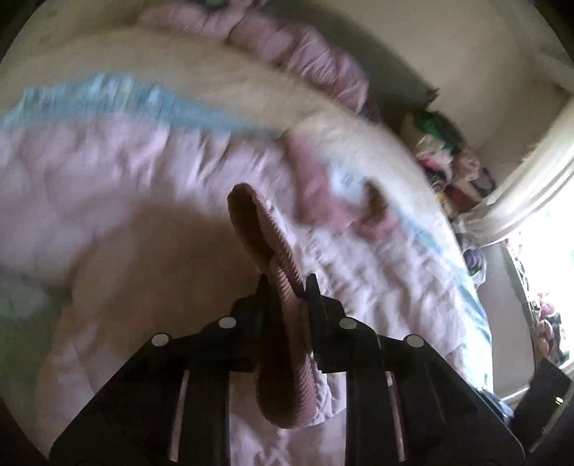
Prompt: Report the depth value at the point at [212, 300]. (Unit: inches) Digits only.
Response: 5

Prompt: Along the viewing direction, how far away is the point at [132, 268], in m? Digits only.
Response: 0.12

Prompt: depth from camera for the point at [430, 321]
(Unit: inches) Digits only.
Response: 11

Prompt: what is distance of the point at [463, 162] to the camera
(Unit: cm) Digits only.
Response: 121

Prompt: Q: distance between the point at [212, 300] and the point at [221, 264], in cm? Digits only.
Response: 3

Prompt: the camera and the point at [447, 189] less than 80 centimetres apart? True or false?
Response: False.

